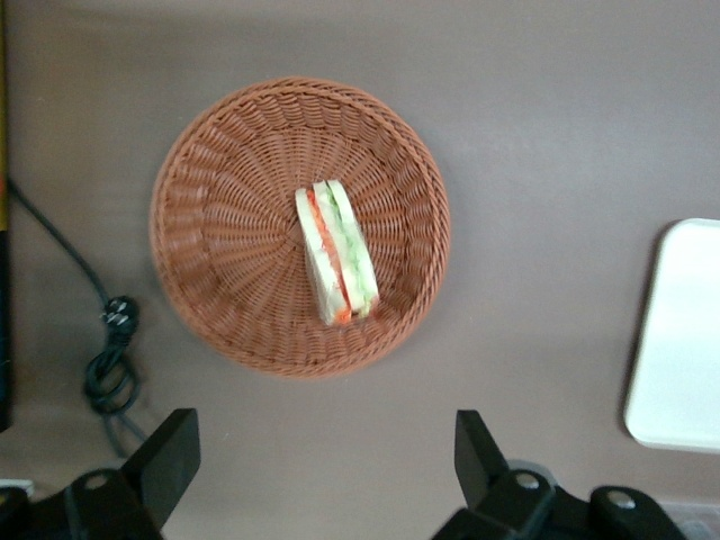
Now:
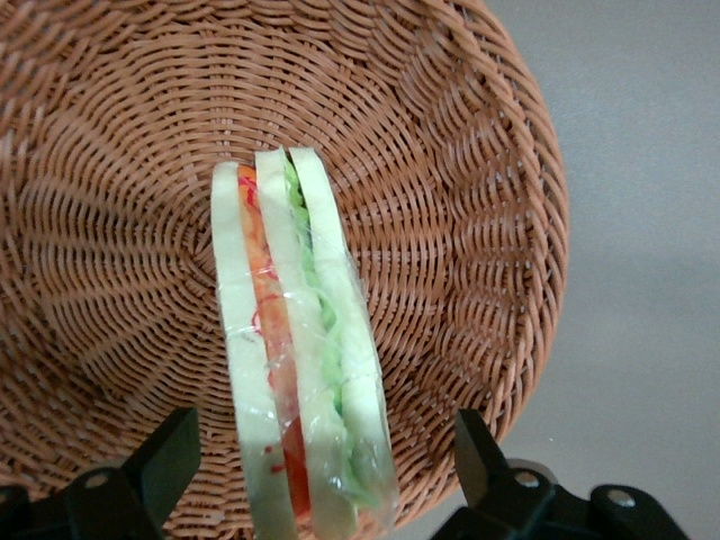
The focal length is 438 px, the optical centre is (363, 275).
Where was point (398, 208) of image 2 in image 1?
[377, 203]
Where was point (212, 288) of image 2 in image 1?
[294, 247]
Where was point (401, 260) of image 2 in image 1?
[381, 227]
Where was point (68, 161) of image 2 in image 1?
[226, 195]
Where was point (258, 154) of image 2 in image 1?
[314, 184]
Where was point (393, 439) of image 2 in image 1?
[384, 313]
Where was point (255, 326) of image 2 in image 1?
[323, 248]
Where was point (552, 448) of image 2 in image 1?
[471, 323]
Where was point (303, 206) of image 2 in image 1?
[335, 204]
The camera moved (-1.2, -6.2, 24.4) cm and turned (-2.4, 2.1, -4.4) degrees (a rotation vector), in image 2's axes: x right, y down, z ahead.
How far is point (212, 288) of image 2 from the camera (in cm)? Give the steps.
Match in image 1: (294, 247)
Lens distortion: small
With the camera's turn undone = (294, 247) rotated by (2.4, -2.1, 4.4) degrees = (280, 222)
Parallax in x = 280 - 212 = 68 px
Pixels from centre = 280 - 363 = -83 px
Depth = (focal length * move right - pixels from centre * move ahead) / parallax = (438 * (-1.2) - (-83) * 24.4) / 68 = (-525.6 - (-2025.2)) / 68 = 1499.6 / 68 = 22.1 cm
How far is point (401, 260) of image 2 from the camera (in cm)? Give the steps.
Match in image 1: (381, 227)
Lens distortion: small
With the camera's turn undone = (381, 227) rotated by (2.4, -2.1, 4.4) degrees = (369, 209)
Parallax in y = 209 - 260 = -51 px
Pixels from centre = 209 - 275 = -66 px
Depth = (focal length * move down - pixels from centre * move ahead) / parallax = (438 * (-6.2) - (-66) * 24.4) / (-51) = (-2715.6 - (-1610.4)) / (-51) = -1105.2 / (-51) = 21.7 cm
